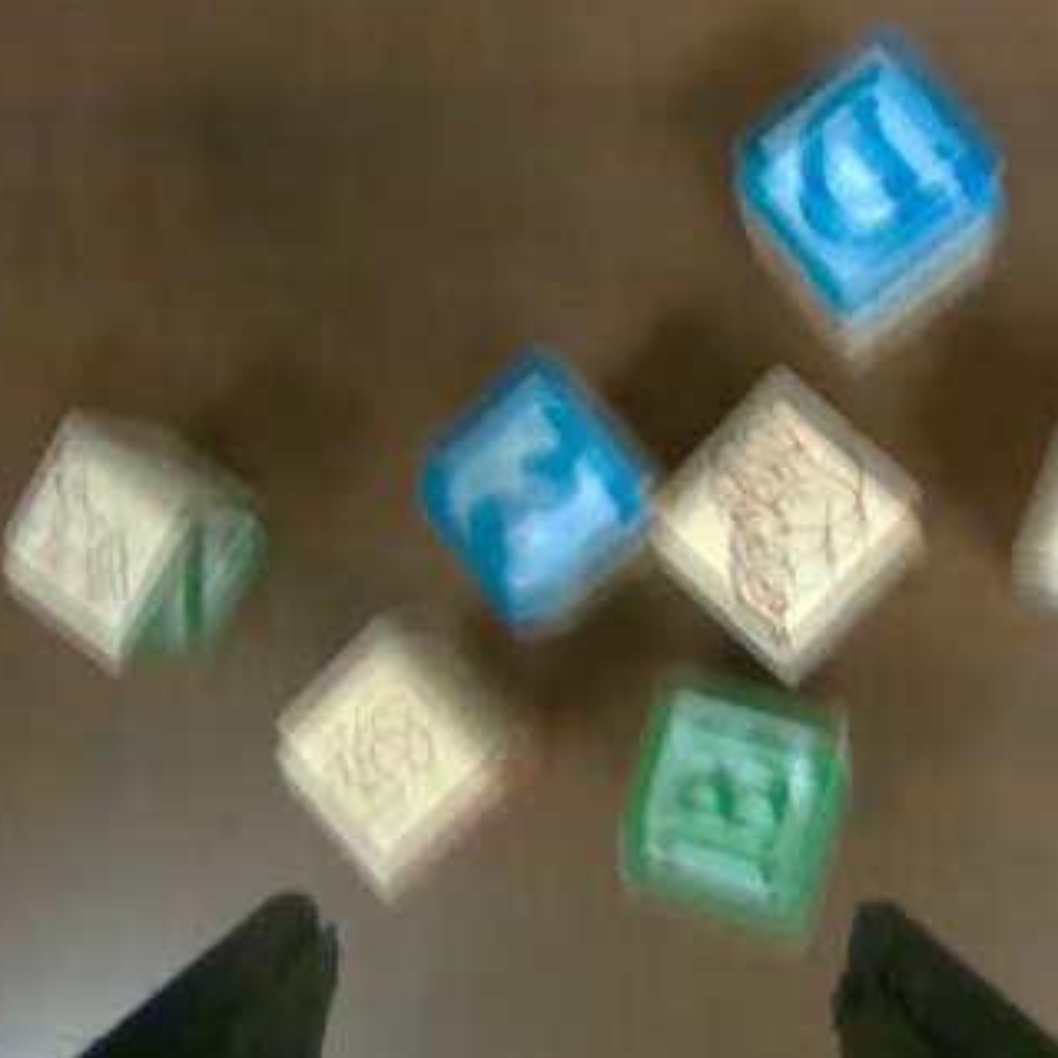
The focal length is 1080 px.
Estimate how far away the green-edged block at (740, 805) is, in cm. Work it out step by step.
True span ~ 3.1 cm
Endpoints: (638, 780), (838, 830)
Span in the image = sqrt((838 - 638)**2 + (830 - 780)**2) = 206 px
Distance = focal length * true span / span in the image = 1080 * 3.1 / 206 = 16.3 cm
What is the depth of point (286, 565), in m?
0.221
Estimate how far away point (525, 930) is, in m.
0.207
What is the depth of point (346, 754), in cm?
18.4
